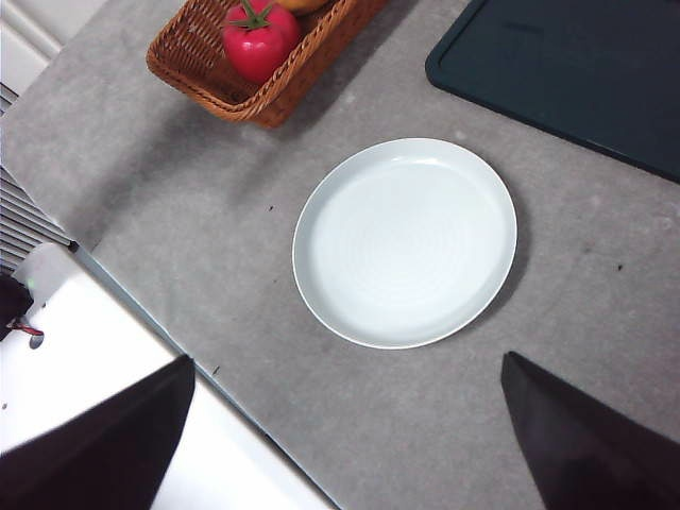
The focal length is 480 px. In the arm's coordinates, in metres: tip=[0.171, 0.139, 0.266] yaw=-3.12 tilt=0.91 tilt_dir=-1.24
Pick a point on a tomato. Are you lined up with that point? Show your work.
Tomato: pixel (260, 34)
Going straight down, the gripper lands at: (478, 453)
Offset right in the picture ≈ -0.150 m
Offset up in the picture ≈ 0.368 m
Picture right, in the arm's axes = (cos(yaw), sin(yaw)) = (cos(-3.12), sin(-3.12)) = (-1.000, -0.022)
Picture up, in the arm's axes = (-sin(yaw), cos(yaw)) = (0.022, -1.000)
Move = offset right · picture right + offset up · picture up = -0.150 · (-1.000, -0.022) + 0.368 · (0.022, -1.000) = (0.158, -0.365) m
New position = tip + move = (0.171, 0.139) + (0.158, -0.365) = (0.329, -0.226) m
Length of the move = √(0.158² + (-0.365)²) = 0.398 m
Lined up (within 0.02 m)? 0.398 ≥ 0.02, so no
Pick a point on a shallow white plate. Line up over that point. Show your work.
Shallow white plate: pixel (405, 241)
Going straight down, the gripper lands at: (478, 453)
Offset right in the picture ≈ -0.039 m
Offset up in the picture ≈ 0.162 m
Picture right, in the arm's axes = (cos(yaw), sin(yaw)) = (cos(-3.12), sin(-3.12)) = (-1.000, -0.022)
Picture up, in the arm's axes = (-sin(yaw), cos(yaw)) = (0.022, -1.000)
Move = offset right · picture right + offset up · picture up = -0.039 · (-1.000, -0.022) + 0.162 · (0.022, -1.000) = (0.043, -0.161) m
New position = tip + move = (0.171, 0.139) + (0.043, -0.161) = (0.214, -0.022) m
Length of the move = √(0.043² + (-0.161)²) = 0.167 m
Lined up to begin with (within 0.02 m)? 0.167 ≥ 0.02, so no
